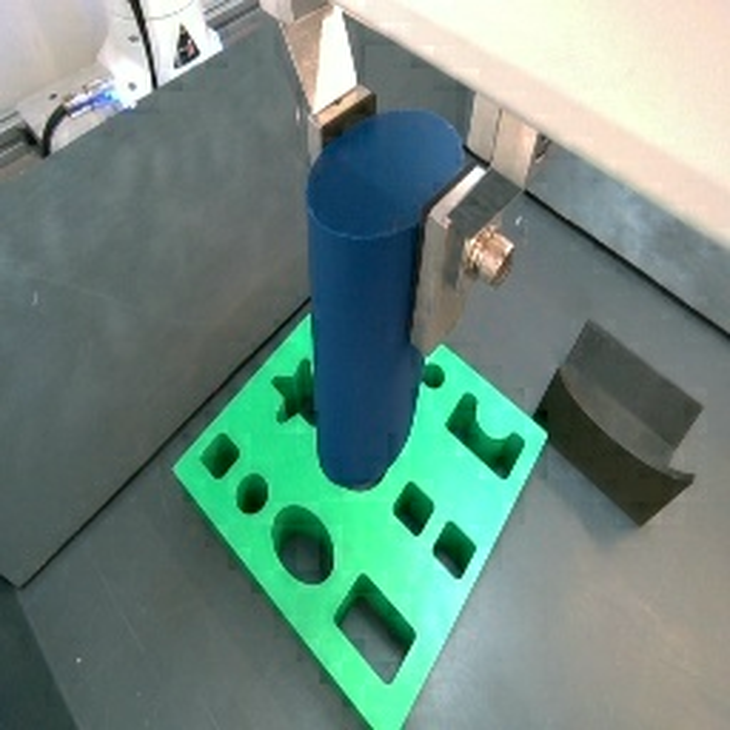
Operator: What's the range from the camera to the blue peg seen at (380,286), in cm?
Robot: It's about 12.6 centimetres away.
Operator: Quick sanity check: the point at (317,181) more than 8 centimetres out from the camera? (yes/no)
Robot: yes
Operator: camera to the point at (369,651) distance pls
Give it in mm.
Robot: It's about 352 millimetres away.
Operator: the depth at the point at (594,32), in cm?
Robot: 6.4 centimetres from the camera.
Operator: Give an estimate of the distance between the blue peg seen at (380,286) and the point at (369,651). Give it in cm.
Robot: About 29.3 centimetres apart.
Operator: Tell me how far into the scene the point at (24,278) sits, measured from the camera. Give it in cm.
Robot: Roughly 32.4 centimetres.
